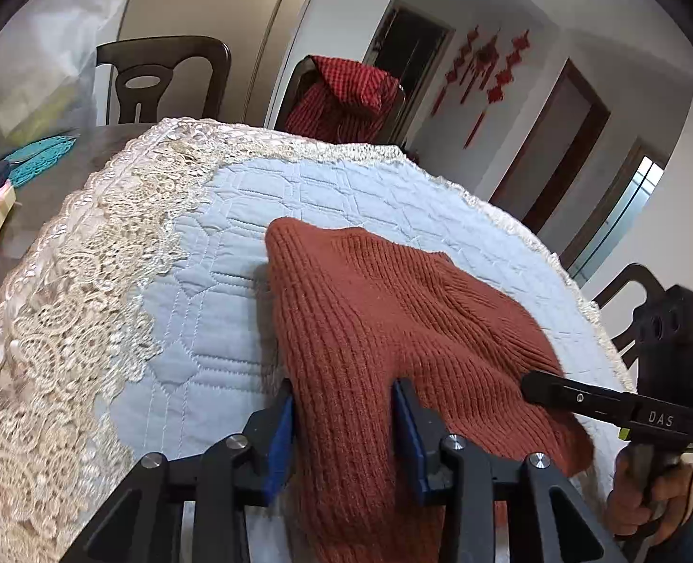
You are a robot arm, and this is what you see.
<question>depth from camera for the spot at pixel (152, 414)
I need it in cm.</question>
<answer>Around 10.0 cm</answer>
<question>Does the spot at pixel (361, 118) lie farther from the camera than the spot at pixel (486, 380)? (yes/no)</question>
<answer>Yes</answer>
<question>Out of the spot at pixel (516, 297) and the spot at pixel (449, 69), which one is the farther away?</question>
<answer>The spot at pixel (449, 69)</answer>
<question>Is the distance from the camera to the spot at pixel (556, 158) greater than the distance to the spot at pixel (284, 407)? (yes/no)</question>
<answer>Yes</answer>
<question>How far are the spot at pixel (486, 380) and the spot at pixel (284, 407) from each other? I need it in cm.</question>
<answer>Around 10.1 cm</answer>
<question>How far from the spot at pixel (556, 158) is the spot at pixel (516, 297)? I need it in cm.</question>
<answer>Around 306.7 cm</answer>
